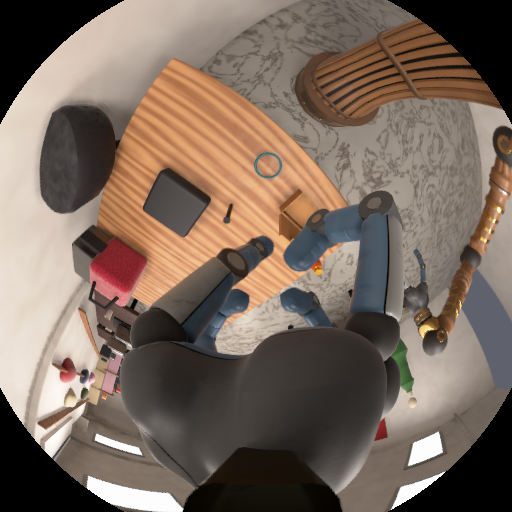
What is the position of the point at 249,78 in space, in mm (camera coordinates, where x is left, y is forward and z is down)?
(48, 801, -1315)

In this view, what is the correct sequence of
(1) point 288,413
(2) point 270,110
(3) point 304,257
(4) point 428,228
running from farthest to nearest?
(4) point 428,228 > (2) point 270,110 > (3) point 304,257 > (1) point 288,413

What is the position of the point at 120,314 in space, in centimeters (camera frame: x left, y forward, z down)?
(141.4, 135.0, 61.0)

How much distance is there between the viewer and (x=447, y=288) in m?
2.562

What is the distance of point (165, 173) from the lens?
0.548m

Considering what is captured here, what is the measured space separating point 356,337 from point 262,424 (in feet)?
0.090

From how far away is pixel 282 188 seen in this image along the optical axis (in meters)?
0.675

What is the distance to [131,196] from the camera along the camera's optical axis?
0.657 m

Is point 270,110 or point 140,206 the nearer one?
point 140,206

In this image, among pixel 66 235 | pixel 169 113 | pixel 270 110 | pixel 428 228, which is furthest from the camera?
pixel 428 228

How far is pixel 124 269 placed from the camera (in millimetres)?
715

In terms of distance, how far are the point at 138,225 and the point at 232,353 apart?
3789 millimetres

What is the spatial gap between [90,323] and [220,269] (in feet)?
10.097

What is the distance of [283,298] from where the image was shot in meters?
0.142

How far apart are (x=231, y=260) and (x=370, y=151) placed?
172.9 centimetres

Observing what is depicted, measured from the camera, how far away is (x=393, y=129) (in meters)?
0.932

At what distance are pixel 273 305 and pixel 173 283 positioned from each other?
1.658 meters

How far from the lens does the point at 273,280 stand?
3.303 ft

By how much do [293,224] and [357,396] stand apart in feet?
2.361

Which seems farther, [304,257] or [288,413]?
[304,257]

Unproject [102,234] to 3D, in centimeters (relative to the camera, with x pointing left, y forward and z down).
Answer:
(91.1, 73.9, -12.8)

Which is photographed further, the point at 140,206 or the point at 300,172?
the point at 140,206

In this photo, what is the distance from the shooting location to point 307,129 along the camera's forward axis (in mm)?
1063
